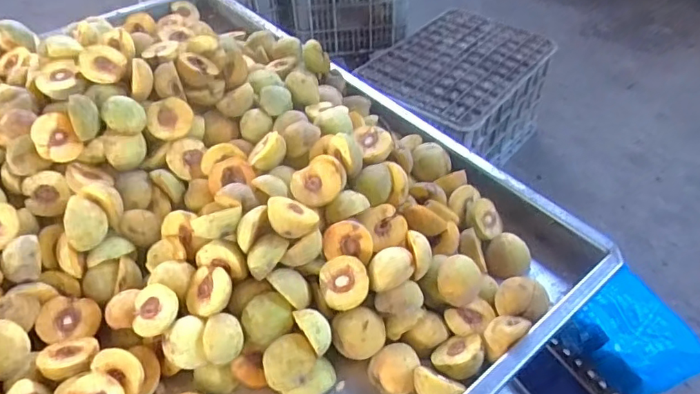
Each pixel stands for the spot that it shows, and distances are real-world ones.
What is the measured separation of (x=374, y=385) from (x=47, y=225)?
18.85 inches

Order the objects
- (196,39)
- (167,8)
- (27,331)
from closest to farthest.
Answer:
(27,331)
(196,39)
(167,8)

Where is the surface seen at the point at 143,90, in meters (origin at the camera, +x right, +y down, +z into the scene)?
(-0.292, -0.150, 0.779)

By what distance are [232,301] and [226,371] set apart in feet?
0.261

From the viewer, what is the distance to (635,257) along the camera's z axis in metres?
1.242

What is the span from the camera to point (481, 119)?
46.31 inches

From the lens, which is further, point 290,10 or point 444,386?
point 290,10

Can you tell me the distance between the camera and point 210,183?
28.40 inches

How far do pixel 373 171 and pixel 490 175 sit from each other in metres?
0.195

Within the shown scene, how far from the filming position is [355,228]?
0.632 metres

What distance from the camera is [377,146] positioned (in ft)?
2.478

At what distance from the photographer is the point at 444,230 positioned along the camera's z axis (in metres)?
0.710

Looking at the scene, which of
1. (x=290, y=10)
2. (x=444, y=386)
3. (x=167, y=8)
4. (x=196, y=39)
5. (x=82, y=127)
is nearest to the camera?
(x=444, y=386)

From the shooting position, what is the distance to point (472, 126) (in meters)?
1.167

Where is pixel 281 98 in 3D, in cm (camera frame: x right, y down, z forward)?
(-10.3, -14.9, 82.2)

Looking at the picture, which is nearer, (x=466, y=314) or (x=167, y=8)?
(x=466, y=314)

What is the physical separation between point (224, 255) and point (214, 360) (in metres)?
0.118

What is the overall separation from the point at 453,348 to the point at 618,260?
0.816 ft

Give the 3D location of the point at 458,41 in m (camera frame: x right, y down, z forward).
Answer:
(0.284, -0.405, 1.393)

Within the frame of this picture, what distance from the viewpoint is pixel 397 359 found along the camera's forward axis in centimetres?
60.3

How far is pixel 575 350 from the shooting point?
28.67 inches

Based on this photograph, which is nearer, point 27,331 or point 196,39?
point 27,331

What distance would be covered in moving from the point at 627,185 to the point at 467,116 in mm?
552
